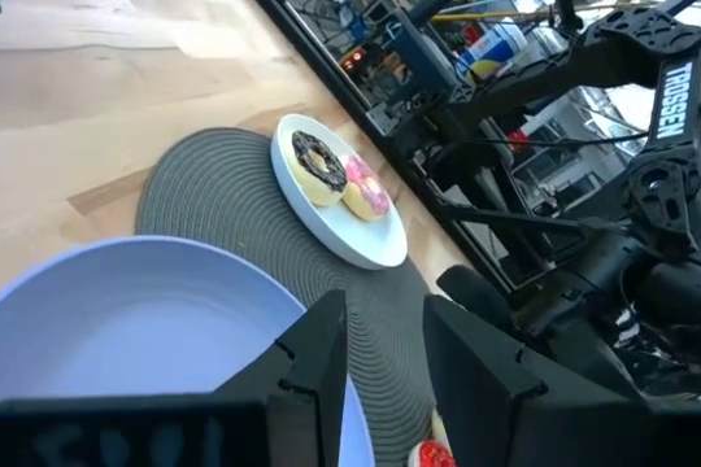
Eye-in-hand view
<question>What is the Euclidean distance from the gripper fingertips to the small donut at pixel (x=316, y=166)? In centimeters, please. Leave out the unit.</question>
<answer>31.1</answer>
